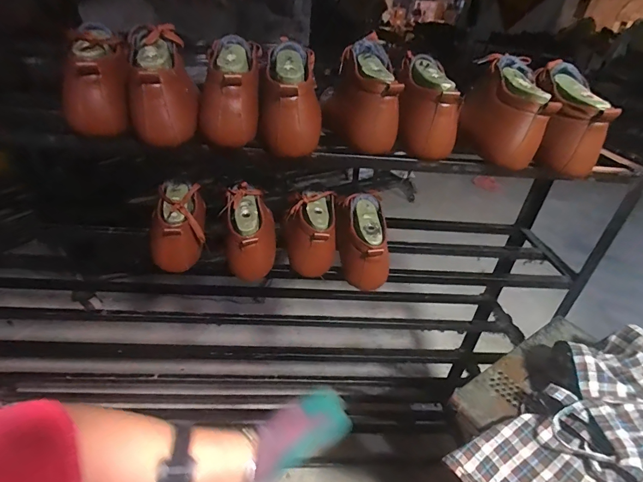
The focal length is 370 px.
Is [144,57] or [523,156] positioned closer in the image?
[144,57]

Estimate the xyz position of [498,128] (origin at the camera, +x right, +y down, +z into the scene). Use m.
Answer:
(0.270, -0.171, 0.561)

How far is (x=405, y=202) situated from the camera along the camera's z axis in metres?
2.881

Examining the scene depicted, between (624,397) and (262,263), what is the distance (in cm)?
53.6

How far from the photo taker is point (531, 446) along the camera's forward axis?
0.485 metres

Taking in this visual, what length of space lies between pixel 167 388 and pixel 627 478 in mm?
1015

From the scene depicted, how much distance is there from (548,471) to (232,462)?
38.9cm

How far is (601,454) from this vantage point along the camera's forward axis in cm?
43.0

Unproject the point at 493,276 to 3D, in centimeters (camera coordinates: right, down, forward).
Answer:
(34.1, 7.0, 73.0)

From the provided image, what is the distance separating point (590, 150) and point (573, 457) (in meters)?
0.414

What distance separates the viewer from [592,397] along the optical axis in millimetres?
478

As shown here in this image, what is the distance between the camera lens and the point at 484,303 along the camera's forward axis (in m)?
1.024

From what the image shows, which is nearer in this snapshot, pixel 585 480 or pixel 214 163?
pixel 585 480

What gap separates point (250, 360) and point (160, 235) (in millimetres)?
806

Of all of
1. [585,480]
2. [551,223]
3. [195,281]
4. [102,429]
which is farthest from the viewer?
[551,223]

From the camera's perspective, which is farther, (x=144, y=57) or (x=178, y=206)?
(x=178, y=206)

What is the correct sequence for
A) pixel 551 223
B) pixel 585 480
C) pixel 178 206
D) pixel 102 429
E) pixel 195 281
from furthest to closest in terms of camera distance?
pixel 551 223
pixel 195 281
pixel 178 206
pixel 585 480
pixel 102 429

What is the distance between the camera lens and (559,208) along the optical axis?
2423 millimetres

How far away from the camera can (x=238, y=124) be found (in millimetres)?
519

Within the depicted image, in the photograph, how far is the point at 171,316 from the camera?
2.875 ft

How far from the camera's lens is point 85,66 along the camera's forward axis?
441mm

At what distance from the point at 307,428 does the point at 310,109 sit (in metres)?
0.418

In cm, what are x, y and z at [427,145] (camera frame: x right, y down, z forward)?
(15.9, -14.2, 55.1)
